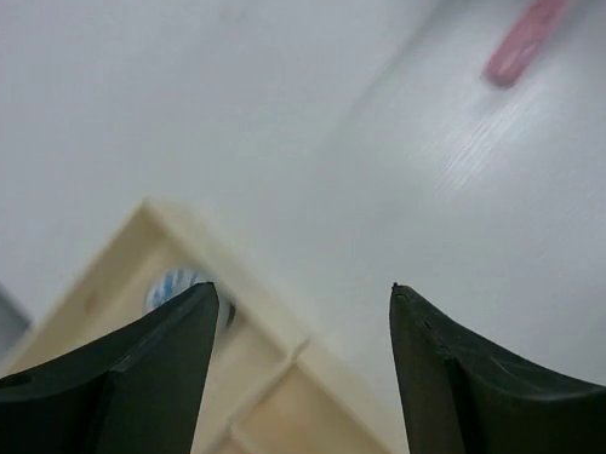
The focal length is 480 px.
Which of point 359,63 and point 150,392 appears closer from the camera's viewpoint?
point 150,392

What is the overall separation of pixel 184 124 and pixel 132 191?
8.1 cm

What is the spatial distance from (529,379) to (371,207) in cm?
33.4

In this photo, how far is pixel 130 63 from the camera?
0.460m

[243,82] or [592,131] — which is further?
[243,82]

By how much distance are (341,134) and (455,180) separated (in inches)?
4.10

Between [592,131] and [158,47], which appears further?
[158,47]

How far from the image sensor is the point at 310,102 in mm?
419

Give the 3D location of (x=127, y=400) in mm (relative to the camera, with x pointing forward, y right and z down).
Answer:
(87, -32, 32)

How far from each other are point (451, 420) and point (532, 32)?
1.244 feet

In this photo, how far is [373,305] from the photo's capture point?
0.399 meters

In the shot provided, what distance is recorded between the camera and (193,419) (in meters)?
0.129

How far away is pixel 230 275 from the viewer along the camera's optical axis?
38.5 cm

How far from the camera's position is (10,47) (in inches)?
19.29

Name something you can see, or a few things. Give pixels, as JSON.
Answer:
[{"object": "patterned roll", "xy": [177, 287]}]

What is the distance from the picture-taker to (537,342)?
36.9 cm

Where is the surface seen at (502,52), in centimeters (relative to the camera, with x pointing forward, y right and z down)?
(38.0, 16.2, -14.1)

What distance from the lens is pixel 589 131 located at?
368mm
